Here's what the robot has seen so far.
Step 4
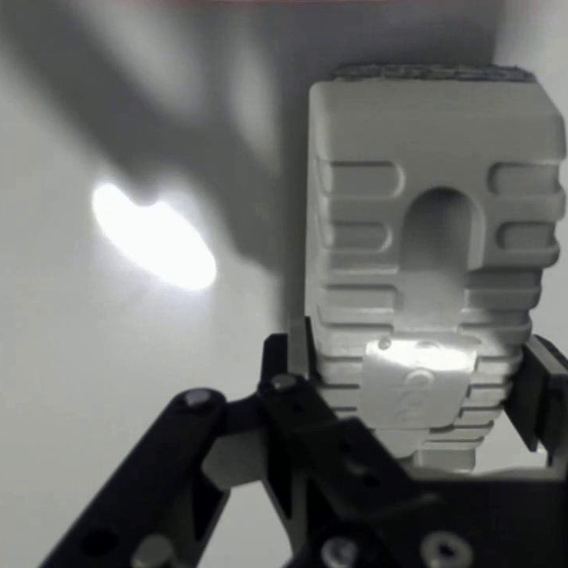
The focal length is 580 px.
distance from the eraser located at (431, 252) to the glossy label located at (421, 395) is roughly 0.04 m
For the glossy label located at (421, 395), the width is 0.03 m.
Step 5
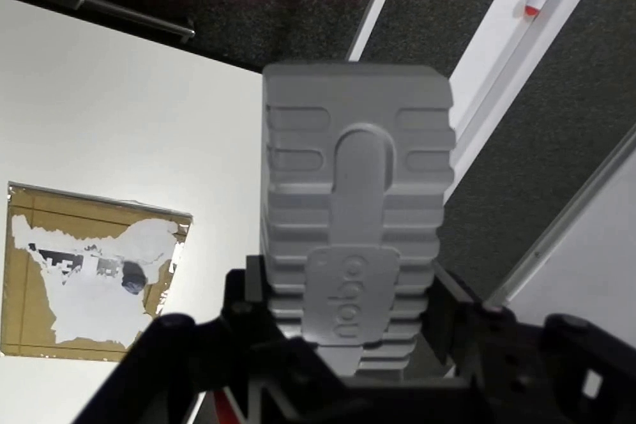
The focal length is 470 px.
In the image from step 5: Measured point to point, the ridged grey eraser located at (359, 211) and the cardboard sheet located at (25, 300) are 0.56 m apart.
